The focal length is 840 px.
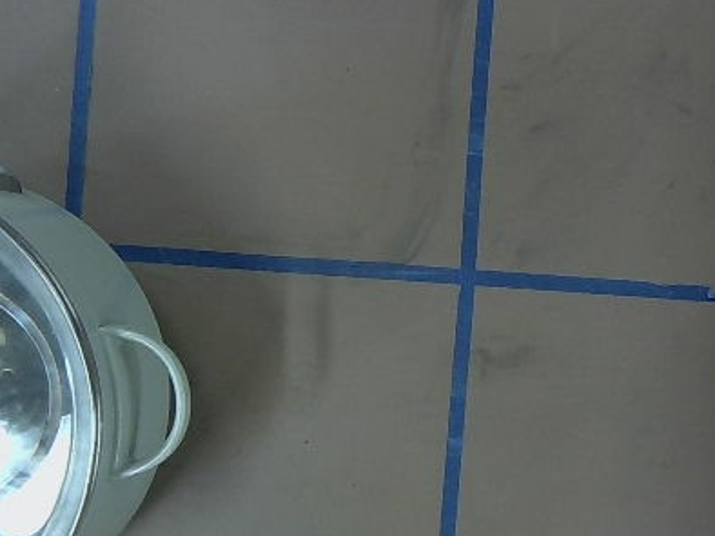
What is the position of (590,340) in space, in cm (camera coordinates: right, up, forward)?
(14.7, -4.6, 51.8)

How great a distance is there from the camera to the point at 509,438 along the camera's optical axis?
1.702 feet

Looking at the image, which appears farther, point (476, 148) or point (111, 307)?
point (476, 148)

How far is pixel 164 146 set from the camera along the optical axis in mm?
529

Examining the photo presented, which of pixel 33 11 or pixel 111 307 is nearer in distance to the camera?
pixel 111 307

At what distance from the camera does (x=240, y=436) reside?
524mm

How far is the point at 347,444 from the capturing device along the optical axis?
0.522m

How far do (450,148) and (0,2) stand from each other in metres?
0.286

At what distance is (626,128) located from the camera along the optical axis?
51.9 cm

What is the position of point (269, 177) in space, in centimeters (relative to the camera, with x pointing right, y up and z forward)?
(-5.4, 5.6, 52.6)

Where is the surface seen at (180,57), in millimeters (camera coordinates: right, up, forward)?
(-107, 128, 529)

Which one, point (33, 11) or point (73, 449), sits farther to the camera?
point (33, 11)

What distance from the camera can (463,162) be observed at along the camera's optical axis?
0.522 metres

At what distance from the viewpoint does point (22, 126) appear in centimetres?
53.1

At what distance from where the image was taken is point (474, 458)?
1.703 ft

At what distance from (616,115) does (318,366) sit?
0.800ft

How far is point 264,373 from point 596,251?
22.1 centimetres

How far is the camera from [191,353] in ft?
1.724

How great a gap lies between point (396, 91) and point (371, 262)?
0.107m

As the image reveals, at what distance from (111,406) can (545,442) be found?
0.866 ft

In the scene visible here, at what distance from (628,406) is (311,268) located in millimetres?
218

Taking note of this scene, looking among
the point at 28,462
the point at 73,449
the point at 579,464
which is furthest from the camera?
the point at 579,464

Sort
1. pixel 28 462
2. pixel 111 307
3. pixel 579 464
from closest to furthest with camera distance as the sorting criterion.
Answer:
pixel 111 307
pixel 28 462
pixel 579 464
